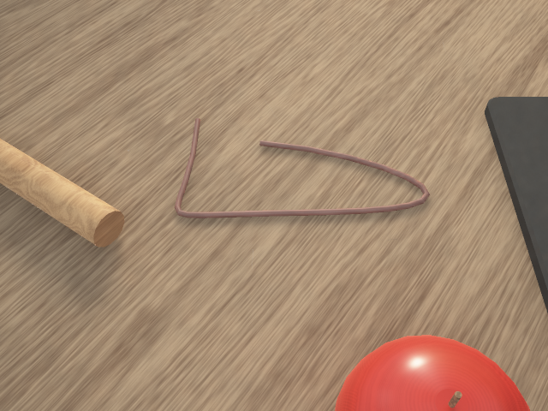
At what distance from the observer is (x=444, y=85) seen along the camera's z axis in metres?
0.437

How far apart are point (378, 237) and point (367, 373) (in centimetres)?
13.1

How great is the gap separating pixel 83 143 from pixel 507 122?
30.2cm

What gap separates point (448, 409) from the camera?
20.6 cm

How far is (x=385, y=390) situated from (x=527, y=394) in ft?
0.372

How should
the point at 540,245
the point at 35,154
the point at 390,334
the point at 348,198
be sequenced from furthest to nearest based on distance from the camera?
1. the point at 35,154
2. the point at 348,198
3. the point at 540,245
4. the point at 390,334

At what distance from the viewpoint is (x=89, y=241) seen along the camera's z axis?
1.107 feet

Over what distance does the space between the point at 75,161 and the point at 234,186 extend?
0.115 m

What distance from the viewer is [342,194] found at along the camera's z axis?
369 mm

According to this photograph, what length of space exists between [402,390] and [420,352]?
20 mm

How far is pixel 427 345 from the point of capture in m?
0.229

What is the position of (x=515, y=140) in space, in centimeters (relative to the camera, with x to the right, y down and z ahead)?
(16.5, -4.4, 38.1)

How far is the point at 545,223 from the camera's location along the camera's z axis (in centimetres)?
33.7

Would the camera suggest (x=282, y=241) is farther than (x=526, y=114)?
No

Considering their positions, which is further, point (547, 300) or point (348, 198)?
point (348, 198)

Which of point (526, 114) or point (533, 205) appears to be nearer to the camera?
point (533, 205)

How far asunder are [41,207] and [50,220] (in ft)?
0.048

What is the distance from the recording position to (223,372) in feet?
0.966

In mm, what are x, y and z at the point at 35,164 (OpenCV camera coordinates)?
(-153, -26, 357)

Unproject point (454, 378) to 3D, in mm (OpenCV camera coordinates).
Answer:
(69, 66, 214)

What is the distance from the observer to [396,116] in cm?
41.6

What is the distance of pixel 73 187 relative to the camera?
34.5cm

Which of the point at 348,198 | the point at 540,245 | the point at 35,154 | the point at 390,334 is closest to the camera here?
the point at 390,334
